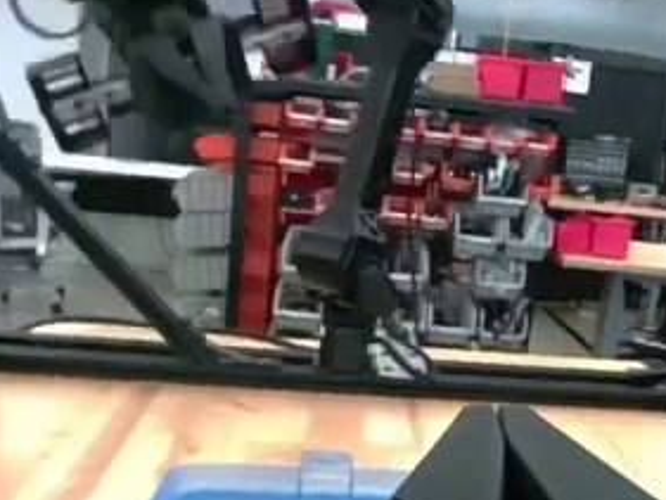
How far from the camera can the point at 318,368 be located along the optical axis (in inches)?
29.54

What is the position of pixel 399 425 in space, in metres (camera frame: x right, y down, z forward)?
(0.059, 0.155, 0.665)

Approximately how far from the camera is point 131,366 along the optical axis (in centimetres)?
74.1

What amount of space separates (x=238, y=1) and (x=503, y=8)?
4184 mm

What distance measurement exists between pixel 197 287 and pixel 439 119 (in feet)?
3.578

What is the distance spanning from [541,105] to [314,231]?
164.4 cm

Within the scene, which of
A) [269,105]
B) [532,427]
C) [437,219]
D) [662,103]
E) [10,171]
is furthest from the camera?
[662,103]

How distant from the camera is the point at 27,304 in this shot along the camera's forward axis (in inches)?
143.46

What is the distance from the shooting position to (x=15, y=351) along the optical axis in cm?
74.7

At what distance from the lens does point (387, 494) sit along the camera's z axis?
50.5 centimetres

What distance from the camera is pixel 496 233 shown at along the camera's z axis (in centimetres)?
218.6

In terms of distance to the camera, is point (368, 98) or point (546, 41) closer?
point (368, 98)

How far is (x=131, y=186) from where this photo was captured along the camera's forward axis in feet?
12.071

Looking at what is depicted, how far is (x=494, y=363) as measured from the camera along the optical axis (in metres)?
0.806

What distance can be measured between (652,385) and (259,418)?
0.407 metres

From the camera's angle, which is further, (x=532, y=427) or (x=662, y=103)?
(x=662, y=103)

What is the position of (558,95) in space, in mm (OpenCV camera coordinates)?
(666, -453, 2234)

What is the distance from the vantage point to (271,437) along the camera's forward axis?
62.8 centimetres

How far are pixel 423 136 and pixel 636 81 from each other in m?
2.096

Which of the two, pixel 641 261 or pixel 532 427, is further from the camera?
pixel 641 261

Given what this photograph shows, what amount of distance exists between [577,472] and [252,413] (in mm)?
622

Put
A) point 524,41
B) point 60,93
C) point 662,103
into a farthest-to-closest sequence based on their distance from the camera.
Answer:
point 524,41 → point 662,103 → point 60,93

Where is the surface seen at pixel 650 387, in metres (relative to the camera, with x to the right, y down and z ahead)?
(0.328, 0.142, 0.755)
